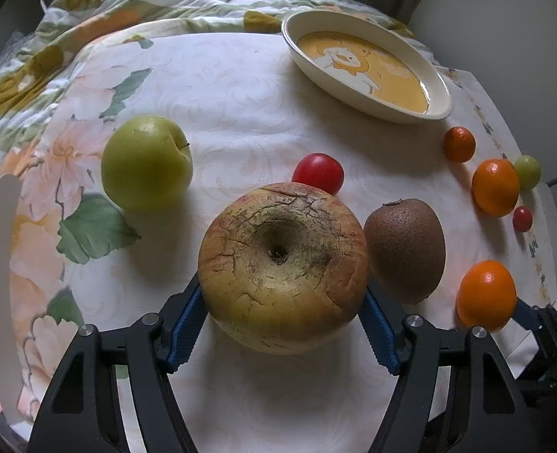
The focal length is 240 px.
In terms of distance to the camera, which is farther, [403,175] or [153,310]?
[403,175]

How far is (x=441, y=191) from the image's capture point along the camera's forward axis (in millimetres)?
179

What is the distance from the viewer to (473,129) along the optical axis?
23.3 cm

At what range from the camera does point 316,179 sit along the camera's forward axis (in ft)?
0.442

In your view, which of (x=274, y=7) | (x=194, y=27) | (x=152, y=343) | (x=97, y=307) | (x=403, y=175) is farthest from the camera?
(x=274, y=7)

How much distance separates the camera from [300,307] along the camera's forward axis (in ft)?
0.241

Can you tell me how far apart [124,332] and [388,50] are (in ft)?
1.245

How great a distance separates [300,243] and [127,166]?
87mm

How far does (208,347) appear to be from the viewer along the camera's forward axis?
0.117 m

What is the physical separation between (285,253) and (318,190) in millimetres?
29

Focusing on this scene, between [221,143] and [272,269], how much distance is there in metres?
0.112

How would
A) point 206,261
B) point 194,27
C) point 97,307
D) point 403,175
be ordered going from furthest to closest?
1. point 194,27
2. point 403,175
3. point 97,307
4. point 206,261

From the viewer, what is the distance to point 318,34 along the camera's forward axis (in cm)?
22.0

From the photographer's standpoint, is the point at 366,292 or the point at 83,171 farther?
the point at 83,171

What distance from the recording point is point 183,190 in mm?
124

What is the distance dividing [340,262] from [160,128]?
0.341 ft

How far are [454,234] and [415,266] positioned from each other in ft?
0.311

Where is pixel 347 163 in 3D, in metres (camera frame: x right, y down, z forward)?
(0.051, -0.046, 0.169)

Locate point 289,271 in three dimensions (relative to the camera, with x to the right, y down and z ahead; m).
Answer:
(0.004, 0.015, 0.079)

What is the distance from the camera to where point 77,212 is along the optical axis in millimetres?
124

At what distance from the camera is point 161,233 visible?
0.433 ft

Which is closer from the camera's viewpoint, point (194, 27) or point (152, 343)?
point (152, 343)

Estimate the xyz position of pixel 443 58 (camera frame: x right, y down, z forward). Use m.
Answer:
(0.782, -0.779, 0.720)
